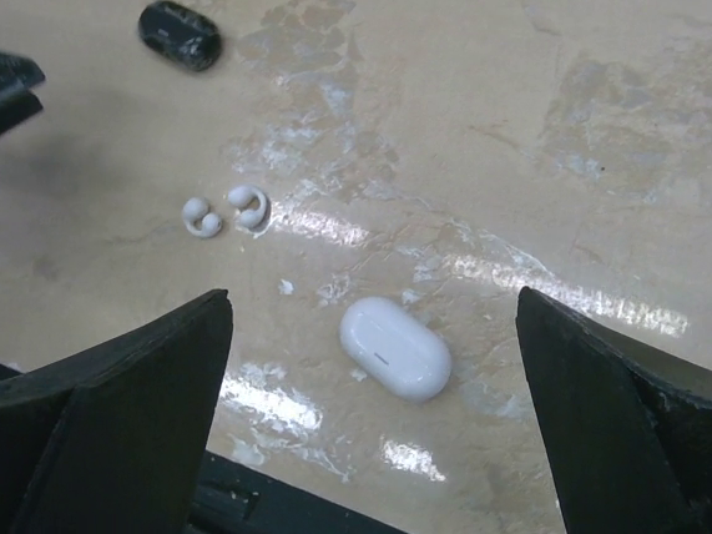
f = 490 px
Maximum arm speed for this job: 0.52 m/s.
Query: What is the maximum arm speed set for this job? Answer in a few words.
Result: 0.52 m/s
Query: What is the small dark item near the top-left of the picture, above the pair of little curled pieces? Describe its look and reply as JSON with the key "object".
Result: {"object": "dark, glossy, rounded capsule-shaped item"}
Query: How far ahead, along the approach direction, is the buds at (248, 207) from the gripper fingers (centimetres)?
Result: Around 14.3 cm
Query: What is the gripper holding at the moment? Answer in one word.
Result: Nothing
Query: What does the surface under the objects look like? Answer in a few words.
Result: Shiny beige, marble-like surface
